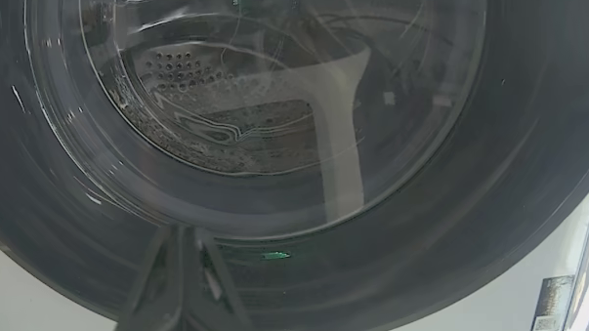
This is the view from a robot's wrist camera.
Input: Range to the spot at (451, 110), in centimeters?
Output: 33.8
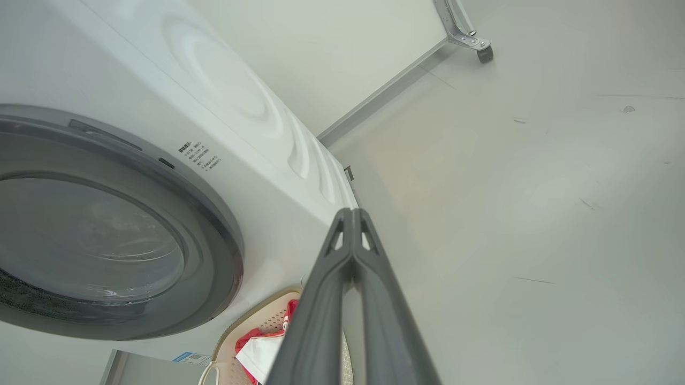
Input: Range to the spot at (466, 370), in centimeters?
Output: 40.4
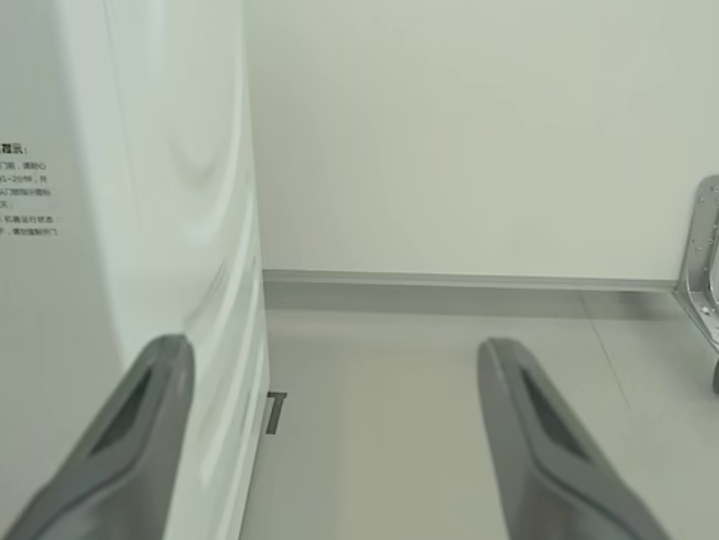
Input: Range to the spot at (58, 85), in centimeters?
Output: 29.8
